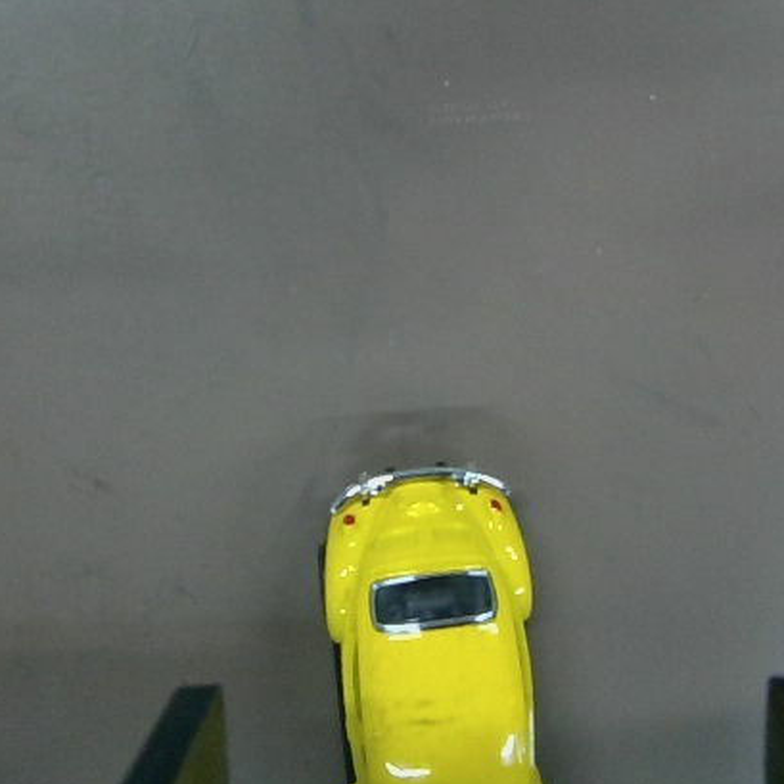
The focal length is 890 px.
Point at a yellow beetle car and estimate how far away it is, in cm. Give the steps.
Location: (426, 566)
Endpoints: (336, 664), (527, 649)
Size in the image = sqrt((527 - 336)^2 + (664 - 649)^2) = 192 px
Real size ≈ 4.0 cm
Distance from the camera = focal length * real size / size in the image = 890 * 4.0 / 192 = 18.5 cm
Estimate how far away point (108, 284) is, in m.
0.203
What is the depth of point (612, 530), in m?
0.220
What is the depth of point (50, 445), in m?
0.207
